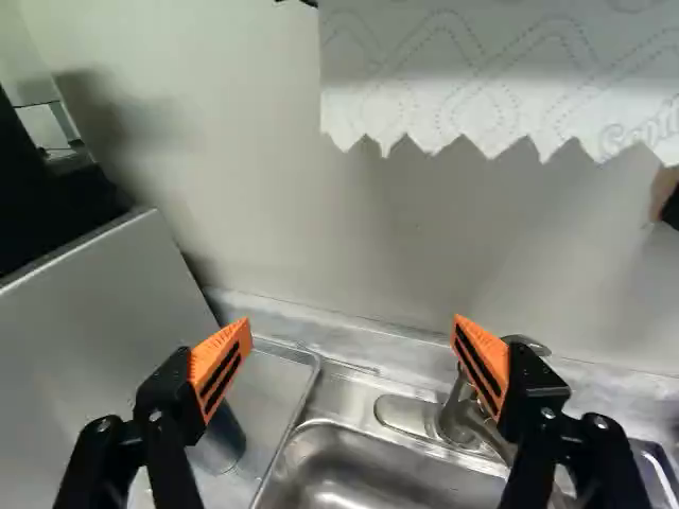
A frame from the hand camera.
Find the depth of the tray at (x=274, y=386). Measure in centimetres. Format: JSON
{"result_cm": 48.3}
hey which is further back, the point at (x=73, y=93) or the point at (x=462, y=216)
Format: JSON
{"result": "point at (x=73, y=93)"}
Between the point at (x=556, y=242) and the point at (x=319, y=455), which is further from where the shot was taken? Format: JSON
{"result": "point at (x=319, y=455)"}
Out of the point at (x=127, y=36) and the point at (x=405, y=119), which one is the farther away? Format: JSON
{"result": "point at (x=127, y=36)"}
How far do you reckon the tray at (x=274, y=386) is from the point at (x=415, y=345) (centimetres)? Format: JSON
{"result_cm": 27.7}
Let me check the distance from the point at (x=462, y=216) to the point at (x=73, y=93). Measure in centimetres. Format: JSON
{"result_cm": 61.9}
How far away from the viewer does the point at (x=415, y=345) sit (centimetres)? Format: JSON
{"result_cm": 44.8}
